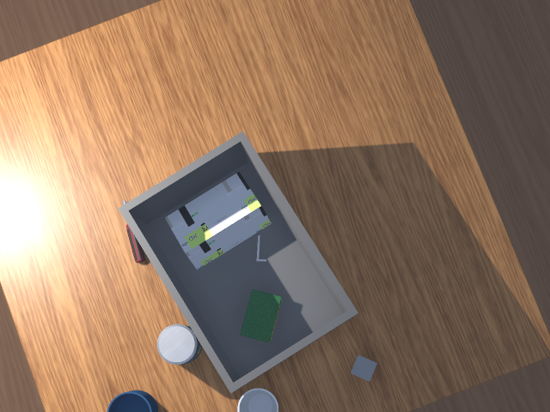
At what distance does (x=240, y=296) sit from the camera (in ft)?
6.909

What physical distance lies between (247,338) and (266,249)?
0.580ft

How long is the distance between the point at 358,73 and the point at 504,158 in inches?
36.18

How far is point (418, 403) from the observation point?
6.796 feet

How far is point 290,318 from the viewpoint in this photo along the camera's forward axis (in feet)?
6.881

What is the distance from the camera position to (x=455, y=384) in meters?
2.074

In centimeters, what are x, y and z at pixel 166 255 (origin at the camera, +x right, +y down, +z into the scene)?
(-21.2, 9.7, 212.1)

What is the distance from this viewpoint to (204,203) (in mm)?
2064

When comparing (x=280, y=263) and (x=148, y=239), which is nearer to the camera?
(x=148, y=239)

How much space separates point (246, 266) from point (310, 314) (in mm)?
156

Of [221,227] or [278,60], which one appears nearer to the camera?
[221,227]

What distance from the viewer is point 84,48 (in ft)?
7.166

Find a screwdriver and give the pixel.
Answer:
(135,245)

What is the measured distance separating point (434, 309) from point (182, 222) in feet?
1.680

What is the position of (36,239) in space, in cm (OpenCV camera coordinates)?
(-46.9, 6.7, 213.6)

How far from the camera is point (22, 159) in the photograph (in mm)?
2159

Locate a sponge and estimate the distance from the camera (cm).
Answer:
[260, 316], 206.4 cm

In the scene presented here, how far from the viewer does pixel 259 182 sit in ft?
7.002
